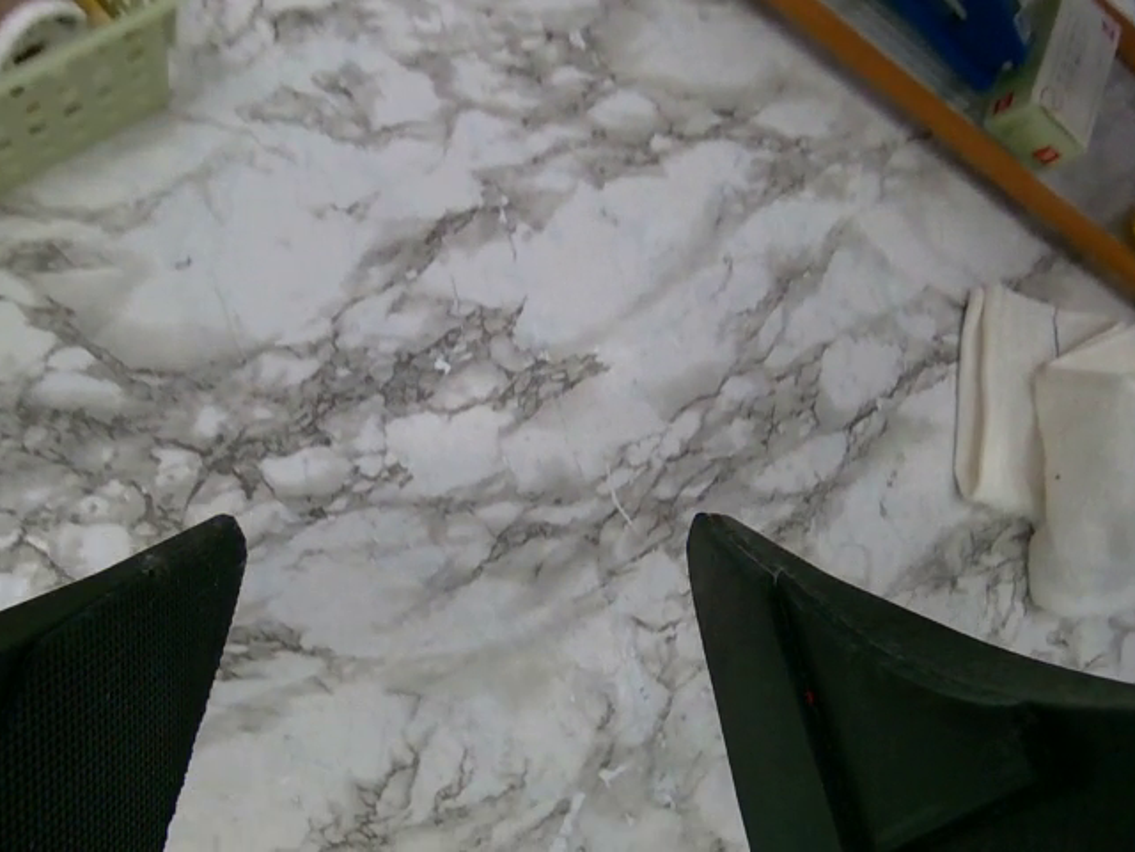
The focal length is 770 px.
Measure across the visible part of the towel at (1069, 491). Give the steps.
Actual span ≈ 19.4 cm
Endpoints: (1037, 602), (1119, 323)
Span in the image = √((1119 - 1037)² + (602 - 323)²) = 291 px
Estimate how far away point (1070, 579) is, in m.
0.476
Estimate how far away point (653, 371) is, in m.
0.421
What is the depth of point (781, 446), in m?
0.445
